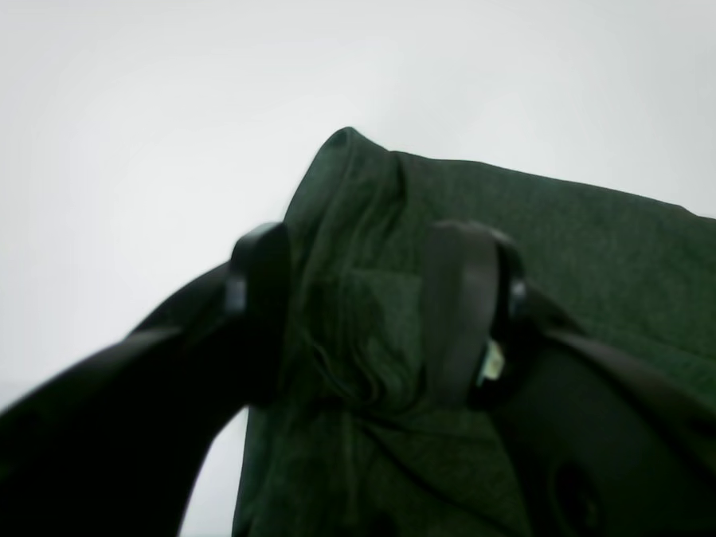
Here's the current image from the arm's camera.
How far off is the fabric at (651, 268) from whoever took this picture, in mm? About 199 mm.
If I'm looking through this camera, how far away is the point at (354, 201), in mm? 172 mm or so.
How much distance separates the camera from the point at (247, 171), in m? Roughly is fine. Roughly 0.18 m.
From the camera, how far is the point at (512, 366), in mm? 85 mm, roughly.
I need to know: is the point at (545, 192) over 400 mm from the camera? no
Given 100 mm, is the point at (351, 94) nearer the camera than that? no
